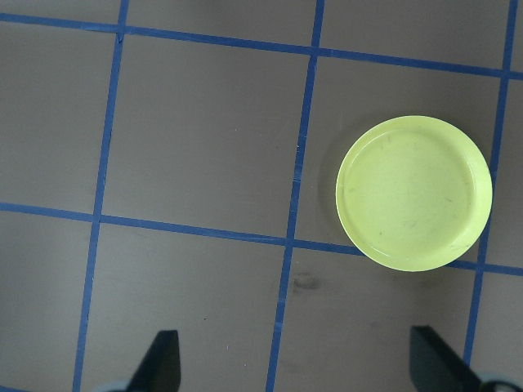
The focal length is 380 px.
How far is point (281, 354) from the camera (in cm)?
47.3
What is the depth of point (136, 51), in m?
0.47
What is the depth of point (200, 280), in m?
0.47
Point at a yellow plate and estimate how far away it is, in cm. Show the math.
Position in the image: (414, 183)
Opposite edges: (336, 193), (491, 193)
Apparent span = 491 − 336 = 155 px
Real span ≈ 18.4 cm
Depth = focal length × real span / apparent span = 380 × 18.4 / 155 = 45.1 cm
